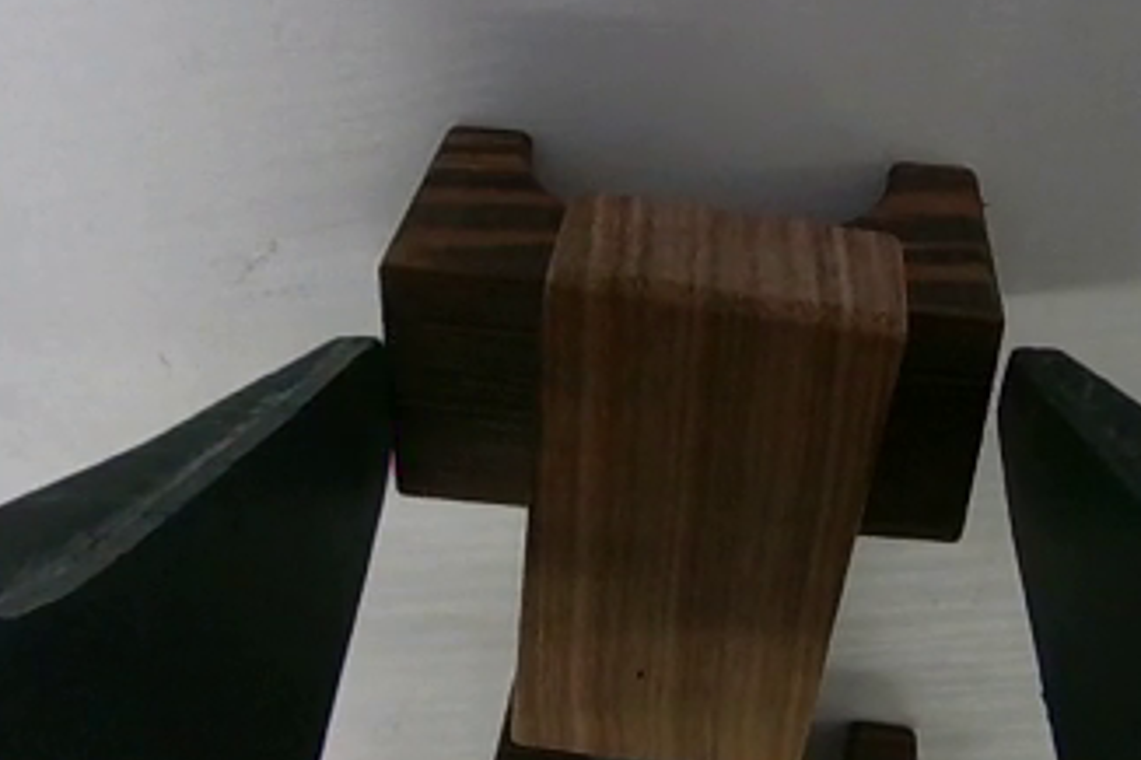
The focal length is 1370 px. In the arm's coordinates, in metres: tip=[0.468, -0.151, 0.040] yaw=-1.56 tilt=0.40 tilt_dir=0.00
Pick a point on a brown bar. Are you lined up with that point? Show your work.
Brown bar: at (708, 478)
Where the gripper would land: (696, 373)
Gap right in the image ≈ 0.002 m
Gap up in the image ≈ 0.007 m, ignoring height (the point only appears below the landing spot because of the viewpoint)
Image right, in the arm's axes = (cos(yaw), sin(yaw)) = (cos(-1.56), sin(-1.56)) = (0.011, -1.000)
Image up, in the arm's axes = (-sin(yaw), cos(yaw)) = (1.000, 0.011)
Move = gap right * image right + gap up * image up = 0.002 * (0.011, -1.000) + 0.007 * (1.000, 0.011) = (0.007, -0.002) m
Goal = tip + move = (0.468, -0.151) + (0.007, -0.002) = (0.475, -0.153) m
Length of the move = sqrt(0.007^2 + (-0.002)^2) = 0.007 m
Lined up (within 0.02 m)? 0.007 < 0.02, so yes
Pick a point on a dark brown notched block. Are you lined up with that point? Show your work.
Dark brown notched block: at (474, 355)
Where the gripper would land: (696, 373)
Gap right in the image ≈ -0.021 m
Gap up in the image ≈ 0.011 m
Image right, in the arm's axes = (cos(yaw), sin(yaw)) = (cos(-1.56), sin(-1.56)) = (0.011, -1.000)
Image up, in the arm's axes = (-sin(yaw), cos(yaw)) = (1.000, 0.011)
Move = gap right * image right + gap up * image up = -0.021 * (0.011, -1.000) + 0.011 * (1.000, 0.011) = (0.011, 0.021) m
Goal = tip + move = (0.468, -0.151) + (0.011, 0.021) = (0.479, -0.130) m
Length of the move = sqrt(0.011^2 + 0.021^2) = 0.024 m
Lined up (within 0.02 m)? 0.024 >= 0.02, so no
